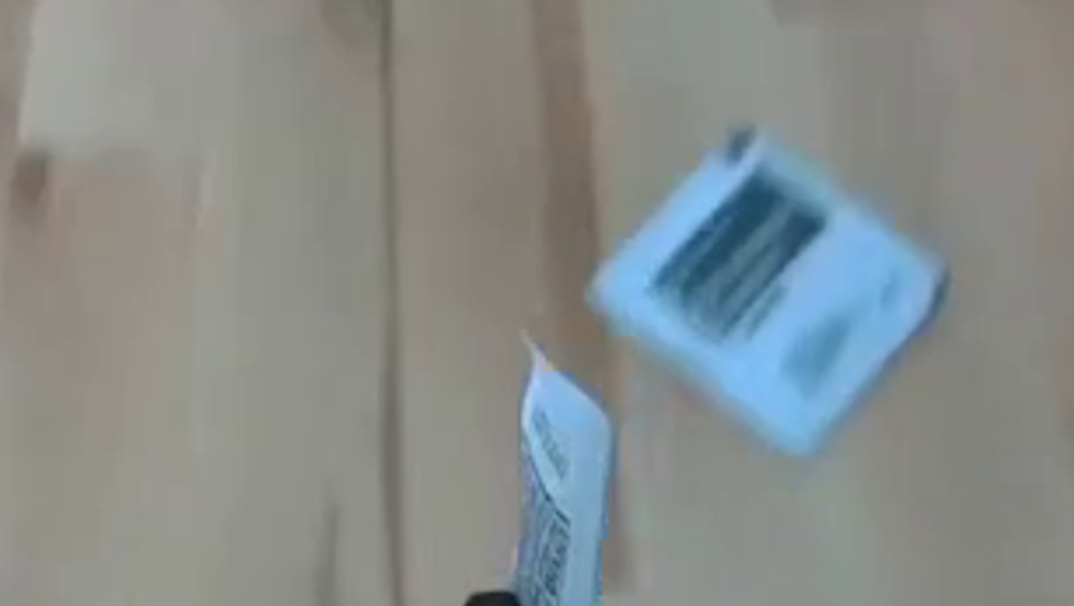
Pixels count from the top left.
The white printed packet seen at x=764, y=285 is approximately 0.057 metres in width.
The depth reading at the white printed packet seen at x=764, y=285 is 0.235 metres.
